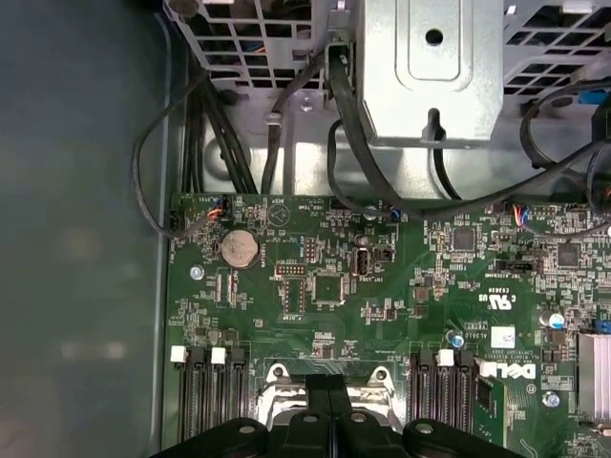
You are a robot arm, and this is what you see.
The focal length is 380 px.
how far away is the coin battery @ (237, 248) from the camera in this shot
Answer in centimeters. 20 centimeters
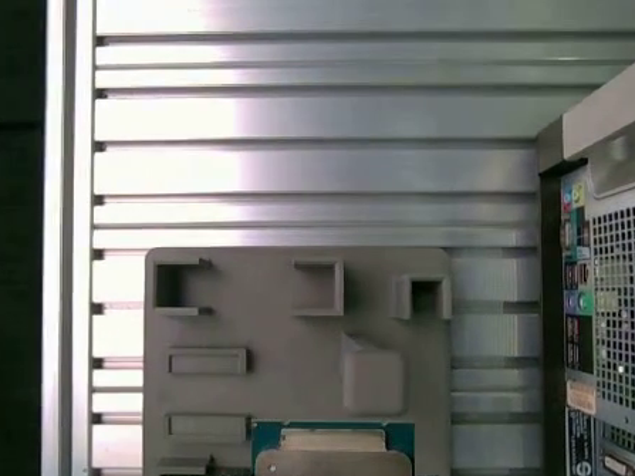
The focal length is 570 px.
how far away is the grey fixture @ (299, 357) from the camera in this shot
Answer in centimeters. 40 centimeters
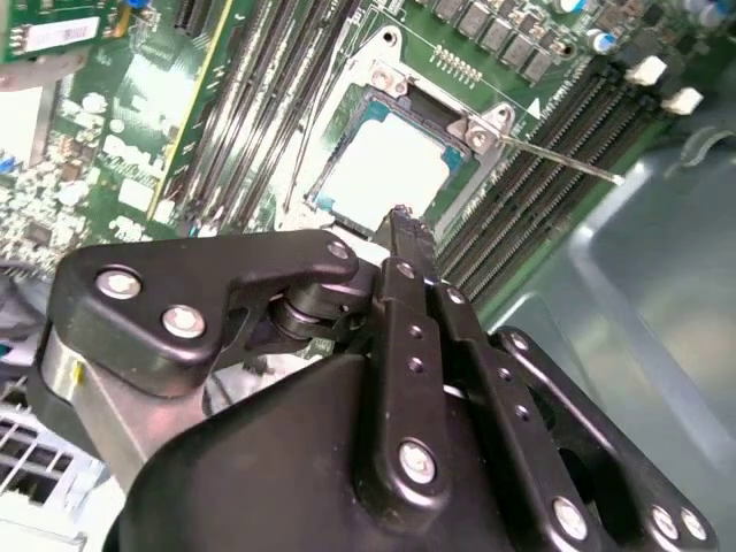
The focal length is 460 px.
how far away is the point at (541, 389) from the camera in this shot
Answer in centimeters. 11 centimeters
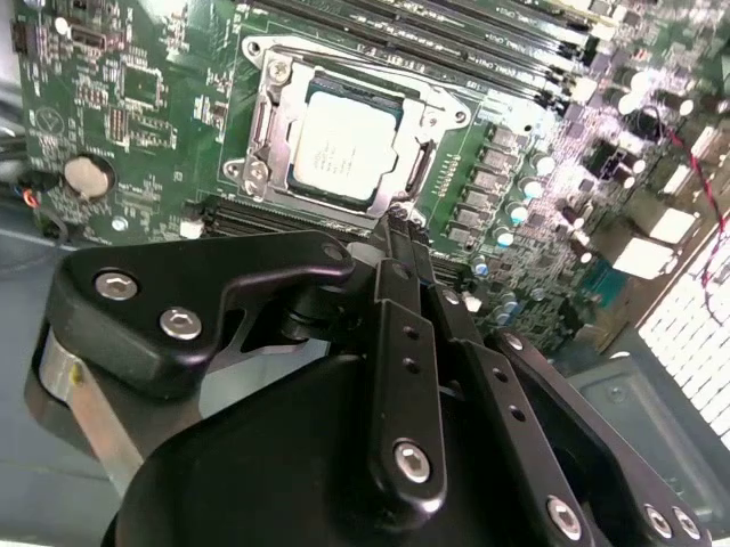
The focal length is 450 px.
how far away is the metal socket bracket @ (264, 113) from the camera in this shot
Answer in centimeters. 20 centimeters
